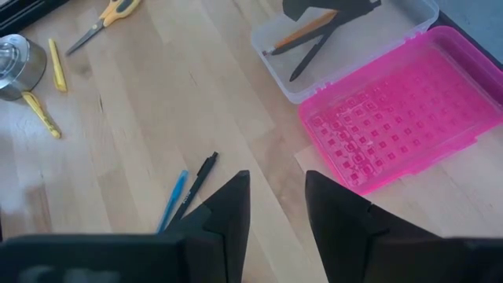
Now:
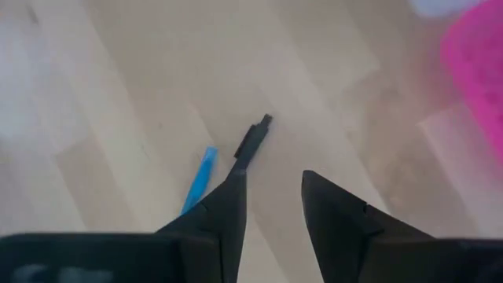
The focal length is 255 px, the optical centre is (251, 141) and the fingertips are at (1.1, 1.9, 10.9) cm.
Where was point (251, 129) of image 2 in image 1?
[206, 160]
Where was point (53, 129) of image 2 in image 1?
[100, 161]
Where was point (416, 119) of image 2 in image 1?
[293, 153]
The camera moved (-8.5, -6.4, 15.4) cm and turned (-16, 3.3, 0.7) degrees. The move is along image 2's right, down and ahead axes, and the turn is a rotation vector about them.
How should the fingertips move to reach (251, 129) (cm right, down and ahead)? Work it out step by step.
Same point in image 1: (206, 160)
Lens distortion: small
With the camera's turn undone = (206, 160) rotated by (16, -3.3, -0.7) degrees = (189, 88)
Disparity in x = 189 - 251 = -62 px
Pixels from centre = 189 - 251 = -62 px
Depth = (focal length · move right - pixels from centre · move ahead) / disparity = (255 · (-8.5) - (-62) · 15.4) / (-62) = (-2167.5 - (-954.8)) / (-62) = -1212.7 / (-62) = 19.6 cm
Right of the camera = (x - centre x) · depth / focal length = (251 - 251) · 19.6 / 255 = 0.0 cm
Down from the camera = (y - centre y) · depth / focal length = (129 - 141) · 19.6 / 255 = -0.9 cm
Offset = (right, down, depth) - fingertips = (0.0, -0.9, 19.6) - (1.1, 1.9, 10.9) = (-1.1, -2.8, 8.7) cm
If I closed now, would that point be between the fingertips? no
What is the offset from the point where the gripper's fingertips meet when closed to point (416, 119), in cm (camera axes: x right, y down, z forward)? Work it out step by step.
Same point in image 1: (293, 153)
Lens distortion: small
With the camera's turn undone = (293, 153) rotated by (16, -3.3, -0.7) degrees = (279, 80)
Disparity in x = 279 - 416 = -137 px
Pixels from centre = 279 - 251 = 28 px
Depth = (focal length · move right - pixels from centre · move ahead) / disparity = (255 · (-8.5) - 28 · 15.4) / (-137) = (-2167.5 - 431.2) / (-137) = -2598.7 / (-137) = 19.0 cm
Right of the camera ≈ 12.5 cm
Down from the camera ≈ -1.6 cm
Offset = (right, down, depth) - fingertips = (12.5, -1.6, 19.0) - (1.1, 1.9, 10.9) = (11.4, -3.5, 8.1) cm
If I closed now, would that point be between the fingertips? no
